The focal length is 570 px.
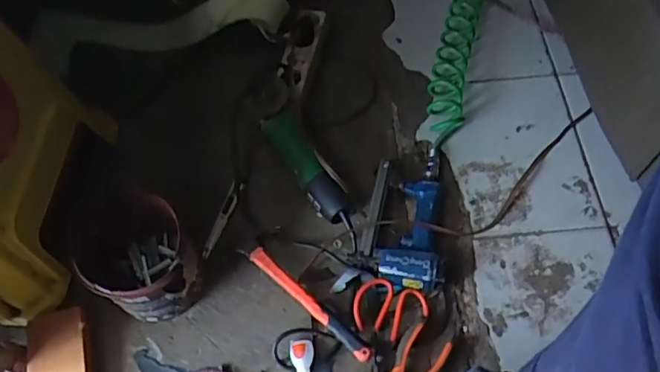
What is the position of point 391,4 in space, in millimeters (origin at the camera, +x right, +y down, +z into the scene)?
(132, -393, 1235)

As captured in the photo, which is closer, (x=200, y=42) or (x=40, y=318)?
(x=40, y=318)

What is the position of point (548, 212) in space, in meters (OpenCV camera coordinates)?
(0.343, 0.041, 0.895)

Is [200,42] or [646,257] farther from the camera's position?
[200,42]

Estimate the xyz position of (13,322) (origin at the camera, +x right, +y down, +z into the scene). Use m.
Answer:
(-0.447, 0.193, 0.808)

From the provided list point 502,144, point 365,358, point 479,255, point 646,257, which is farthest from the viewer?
point 502,144

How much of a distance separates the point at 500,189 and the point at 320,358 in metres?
0.392

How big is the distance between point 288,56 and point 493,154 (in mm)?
414

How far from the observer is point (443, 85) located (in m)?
1.017

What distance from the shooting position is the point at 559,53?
42.58 inches

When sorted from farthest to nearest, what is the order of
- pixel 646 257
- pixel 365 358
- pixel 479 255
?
pixel 479 255
pixel 365 358
pixel 646 257

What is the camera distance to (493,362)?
30.89 inches

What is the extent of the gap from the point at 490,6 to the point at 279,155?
551 millimetres

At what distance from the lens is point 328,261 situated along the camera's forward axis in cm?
85.7

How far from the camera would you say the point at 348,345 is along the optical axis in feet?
2.557

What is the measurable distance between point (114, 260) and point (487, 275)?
0.549m

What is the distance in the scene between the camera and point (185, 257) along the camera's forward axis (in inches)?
31.42

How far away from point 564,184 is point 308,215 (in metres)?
0.415

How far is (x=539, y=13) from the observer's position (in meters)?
1.102

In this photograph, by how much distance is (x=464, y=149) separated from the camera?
96.1 cm

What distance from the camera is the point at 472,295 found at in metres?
0.840

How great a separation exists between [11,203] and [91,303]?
0.185 metres

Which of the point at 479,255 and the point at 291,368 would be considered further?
the point at 479,255
